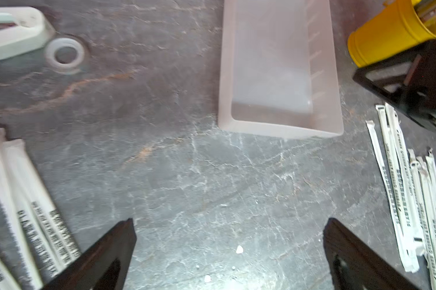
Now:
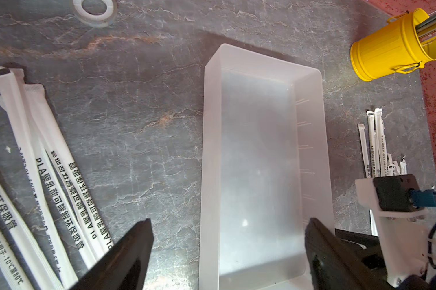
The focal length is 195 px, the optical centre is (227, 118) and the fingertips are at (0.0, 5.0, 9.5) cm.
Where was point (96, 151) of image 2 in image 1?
[77, 194]
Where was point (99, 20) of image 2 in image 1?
[70, 68]
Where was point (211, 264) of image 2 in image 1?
out of view
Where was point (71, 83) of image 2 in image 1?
[49, 132]
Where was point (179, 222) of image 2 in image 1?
[167, 257]
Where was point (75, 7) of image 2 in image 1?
[47, 60]
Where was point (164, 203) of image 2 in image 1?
[149, 238]
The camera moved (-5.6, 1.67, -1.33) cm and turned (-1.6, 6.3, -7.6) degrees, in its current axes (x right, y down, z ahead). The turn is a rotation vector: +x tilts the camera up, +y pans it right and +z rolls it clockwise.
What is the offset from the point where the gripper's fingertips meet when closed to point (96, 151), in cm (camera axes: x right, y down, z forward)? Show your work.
Same point in image 1: (77, 194)
Lens distortion: small
With the camera's turn undone = (77, 194) rotated by (1.6, -6.3, 7.6) degrees = (32, 171)
Parallax in x = 32 − 96 = -64 px
Pixels from centre = 32 − 227 = -195 px
Depth = (focal length × move right − pixels from centre × move ahead) / parallax = (195 × (-5.6) − (-195) × (-1.33)) / (-64) = (-1092 − 259.35) / (-64) = -1351.35 / (-64) = 21.1 cm
Right of the camera ≈ -14.1 cm
Down from the camera ≈ 3.3 cm
From the fingertips = (right, down, depth) − fingertips = (-14.1, 3.3, 21.1) − (0.0, 5.0, 9.5) = (-14.1, -1.7, 11.6) cm
Between the fingers? no
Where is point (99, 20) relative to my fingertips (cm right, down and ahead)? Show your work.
Same point in image 1: (70, 68)
Lens distortion: small
With the camera's turn undone = (70, 68) rotated by (1.6, -6.3, 7.6) degrees = (39, 32)
Parallax in x = 39 − 99 = -60 px
Pixels from centre = 39 − 227 = -188 px
Depth = (focal length × move right − pixels from centre × move ahead) / parallax = (195 × (-5.6) − (-188) × (-1.33)) / (-60) = (-1092 − 250.04) / (-60) = -1342.04 / (-60) = 22.4 cm
Right of the camera ≈ -14.8 cm
Down from the camera ≈ -10.5 cm
From the fingertips = (right, down, depth) − fingertips = (-14.8, -10.5, 22.4) − (0.0, 5.0, 9.5) = (-14.8, -15.5, 12.9) cm
Between the fingers? no
